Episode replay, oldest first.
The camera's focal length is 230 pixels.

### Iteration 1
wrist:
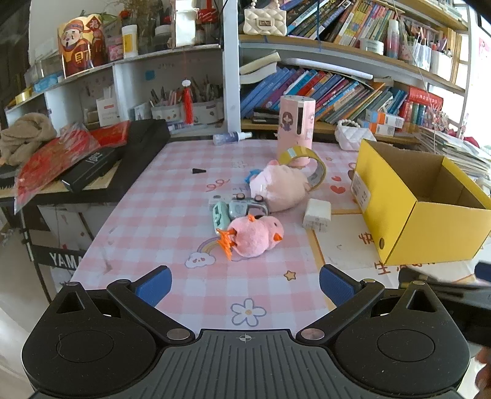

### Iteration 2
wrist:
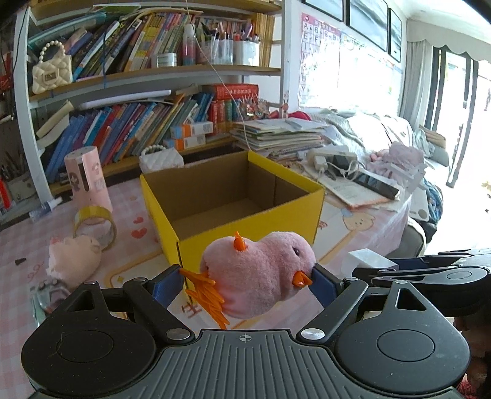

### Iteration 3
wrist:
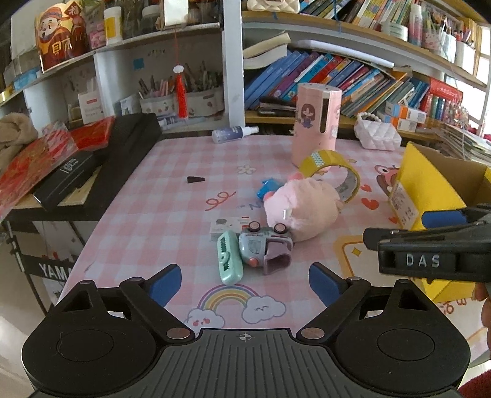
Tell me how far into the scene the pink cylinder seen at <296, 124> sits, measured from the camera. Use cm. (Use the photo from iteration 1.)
47.3

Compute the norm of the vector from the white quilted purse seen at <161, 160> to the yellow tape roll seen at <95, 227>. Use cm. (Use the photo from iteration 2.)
28.9

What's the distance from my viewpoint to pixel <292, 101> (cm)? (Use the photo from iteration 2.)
132.4

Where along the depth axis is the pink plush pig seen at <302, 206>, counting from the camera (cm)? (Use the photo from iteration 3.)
24.4

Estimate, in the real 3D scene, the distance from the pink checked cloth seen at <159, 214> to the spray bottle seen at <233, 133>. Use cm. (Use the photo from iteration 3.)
29.4

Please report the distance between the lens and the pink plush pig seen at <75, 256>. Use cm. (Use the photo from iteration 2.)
27.7

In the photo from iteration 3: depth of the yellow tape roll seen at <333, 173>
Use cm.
42.9

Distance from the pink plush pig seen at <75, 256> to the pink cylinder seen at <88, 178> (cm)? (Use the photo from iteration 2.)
19.1

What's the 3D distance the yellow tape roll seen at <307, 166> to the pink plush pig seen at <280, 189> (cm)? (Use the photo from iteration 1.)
22.8

